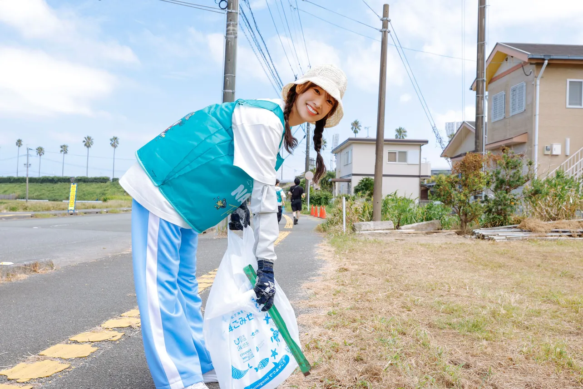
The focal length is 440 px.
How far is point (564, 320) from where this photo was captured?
3424mm

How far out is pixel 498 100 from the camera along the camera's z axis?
19.2 metres

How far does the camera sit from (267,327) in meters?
2.09

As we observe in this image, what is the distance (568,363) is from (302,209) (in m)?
33.9

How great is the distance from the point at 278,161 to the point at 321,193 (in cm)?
3922

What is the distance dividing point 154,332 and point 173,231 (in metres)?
0.46

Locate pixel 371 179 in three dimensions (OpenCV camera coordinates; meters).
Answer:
(6.20, -1.16, 33.78)

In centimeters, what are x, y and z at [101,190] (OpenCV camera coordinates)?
(-3405, -65, 7806)

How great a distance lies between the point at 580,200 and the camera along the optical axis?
10.9 m

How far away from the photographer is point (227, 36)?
10.7m

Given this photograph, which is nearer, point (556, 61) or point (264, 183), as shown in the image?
point (264, 183)

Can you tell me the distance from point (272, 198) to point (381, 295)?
2614mm

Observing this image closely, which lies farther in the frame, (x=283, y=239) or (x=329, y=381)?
(x=283, y=239)

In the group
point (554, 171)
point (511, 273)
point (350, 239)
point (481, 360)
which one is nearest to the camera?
point (481, 360)

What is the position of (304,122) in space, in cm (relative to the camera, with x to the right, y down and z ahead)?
(7, -39, 233)

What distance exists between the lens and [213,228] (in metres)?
11.8

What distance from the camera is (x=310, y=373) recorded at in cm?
235

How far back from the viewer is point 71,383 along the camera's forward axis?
7.64 ft

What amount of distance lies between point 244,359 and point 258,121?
43.1 inches

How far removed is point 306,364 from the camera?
2105 millimetres

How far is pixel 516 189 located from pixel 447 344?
1437 centimetres

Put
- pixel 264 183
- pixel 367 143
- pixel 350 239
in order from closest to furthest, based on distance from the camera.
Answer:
1. pixel 264 183
2. pixel 350 239
3. pixel 367 143

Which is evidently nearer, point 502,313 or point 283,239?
point 502,313
